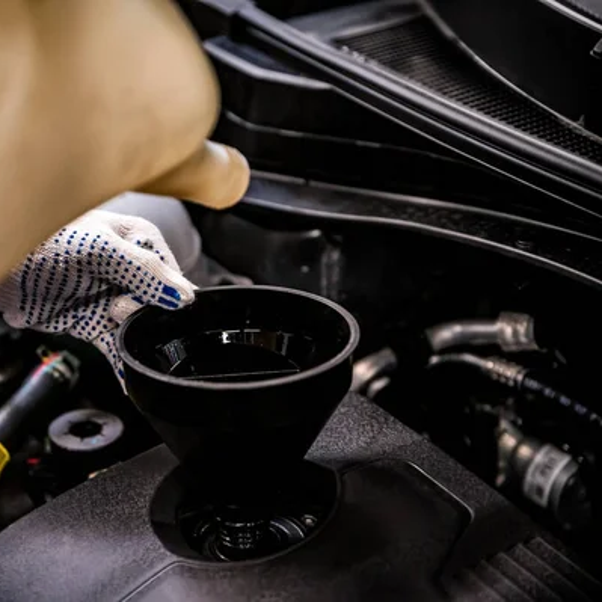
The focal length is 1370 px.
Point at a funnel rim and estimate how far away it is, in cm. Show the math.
Pixel: (246, 385)
Edges: (122, 361), (358, 334)
Span in pixels = sqrt((358 - 122)^2 + (361 - 334)^2) = 238 px
Physical span: about 12.4 cm
Depth = focal length * physical span / span in pixels = 1370 * 12.4 / 238 = 71.4 cm
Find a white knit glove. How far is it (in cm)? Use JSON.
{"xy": [92, 281], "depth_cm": 84.2}
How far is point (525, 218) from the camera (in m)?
0.93
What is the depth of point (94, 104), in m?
0.60
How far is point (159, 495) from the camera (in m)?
0.82
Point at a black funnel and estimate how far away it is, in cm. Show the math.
Pixel: (239, 380)
Edges: (136, 402), (350, 356)
Span in pixels = sqrt((350 - 136)^2 + (402 - 356)^2) = 219 px
Physical span: about 11.9 cm
Depth = focal length * physical span / span in pixels = 1370 * 11.9 / 219 = 74.4 cm
